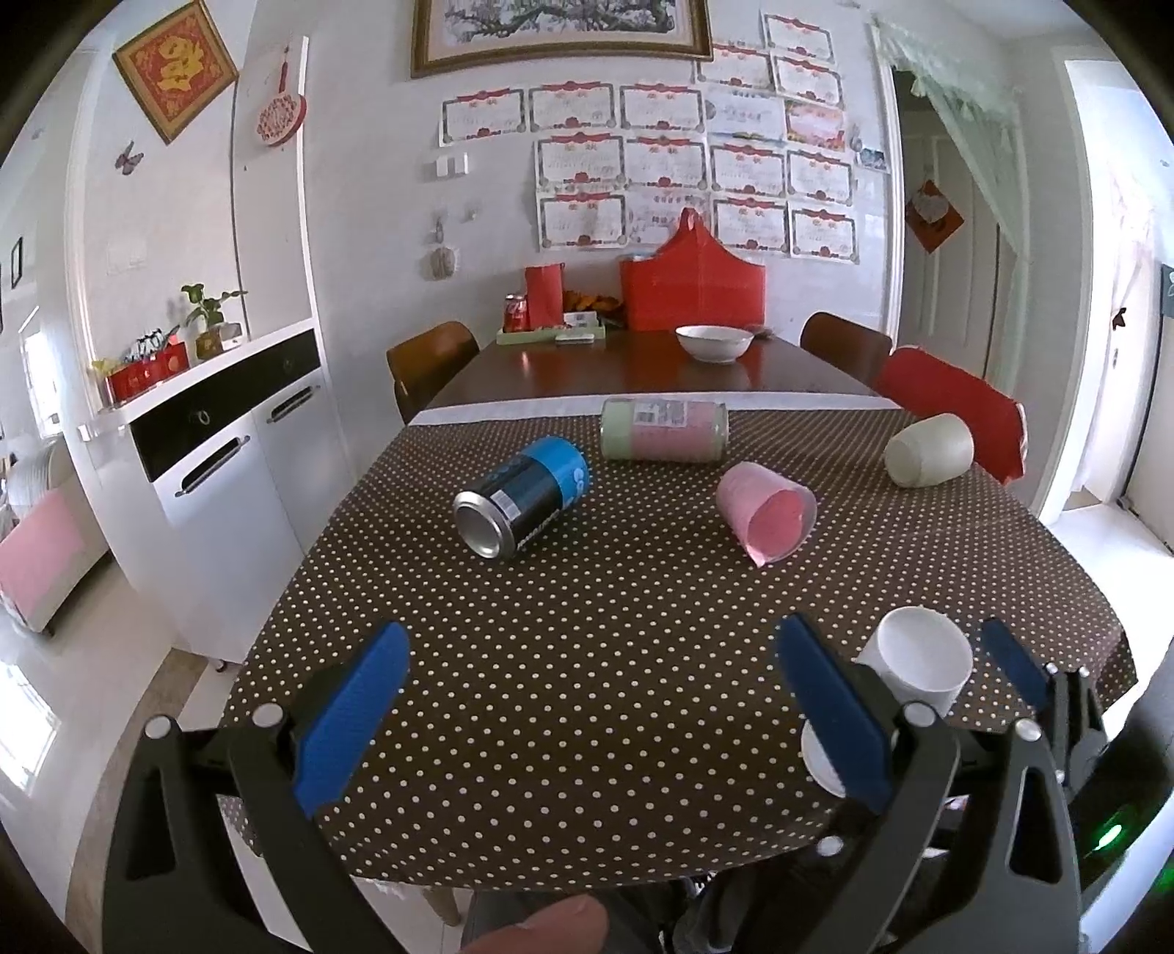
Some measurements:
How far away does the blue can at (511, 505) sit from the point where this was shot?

33.9 centimeters.

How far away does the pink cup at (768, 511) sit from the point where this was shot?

34.1 centimeters.

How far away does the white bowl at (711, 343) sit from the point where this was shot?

87.7 centimeters.

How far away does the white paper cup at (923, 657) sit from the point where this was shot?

14.8 centimeters.

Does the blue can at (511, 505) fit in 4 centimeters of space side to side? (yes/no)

No.

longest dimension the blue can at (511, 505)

12.7 centimeters.

